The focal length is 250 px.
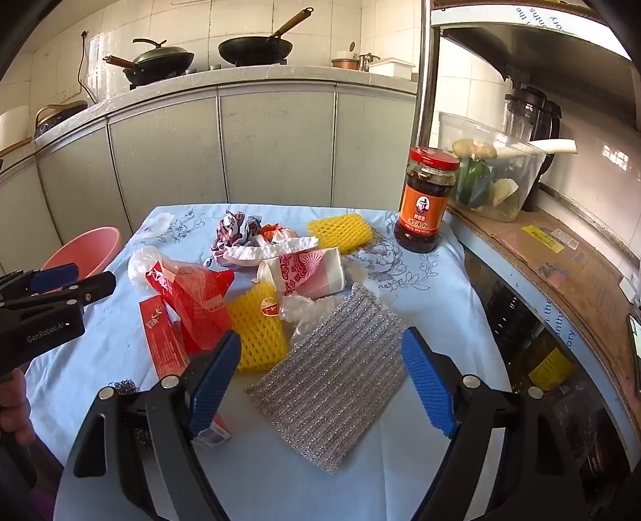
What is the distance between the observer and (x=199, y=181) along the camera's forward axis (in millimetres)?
746

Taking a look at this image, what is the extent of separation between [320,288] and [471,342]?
0.167 m

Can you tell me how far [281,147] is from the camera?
78.3 centimetres

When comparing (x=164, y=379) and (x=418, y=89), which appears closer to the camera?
(x=164, y=379)

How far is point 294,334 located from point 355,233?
0.178 m

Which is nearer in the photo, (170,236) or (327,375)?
(327,375)

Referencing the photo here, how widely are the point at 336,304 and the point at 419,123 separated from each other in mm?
404

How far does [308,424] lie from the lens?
0.471 feet

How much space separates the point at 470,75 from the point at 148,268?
99.0 cm

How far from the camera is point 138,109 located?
0.515 m

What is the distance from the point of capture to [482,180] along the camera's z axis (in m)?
0.338

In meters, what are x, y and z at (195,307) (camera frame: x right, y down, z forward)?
(-0.104, 0.039, 0.188)

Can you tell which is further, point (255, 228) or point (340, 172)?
point (340, 172)

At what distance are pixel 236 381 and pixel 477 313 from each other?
0.821ft

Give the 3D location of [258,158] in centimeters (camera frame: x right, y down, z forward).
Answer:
(-20.9, -34.6, 77.8)

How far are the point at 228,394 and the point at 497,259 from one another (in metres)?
0.384

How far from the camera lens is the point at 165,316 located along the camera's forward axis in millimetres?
176

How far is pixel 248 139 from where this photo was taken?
2.384 ft

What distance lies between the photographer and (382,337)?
18.2 cm

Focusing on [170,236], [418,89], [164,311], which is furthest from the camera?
[418,89]

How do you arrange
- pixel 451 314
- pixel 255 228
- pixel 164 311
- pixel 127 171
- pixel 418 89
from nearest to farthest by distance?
pixel 164 311, pixel 451 314, pixel 255 228, pixel 418 89, pixel 127 171

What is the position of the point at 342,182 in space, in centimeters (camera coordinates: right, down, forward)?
(8.4, -30.4, 93.7)

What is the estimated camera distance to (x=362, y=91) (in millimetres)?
739
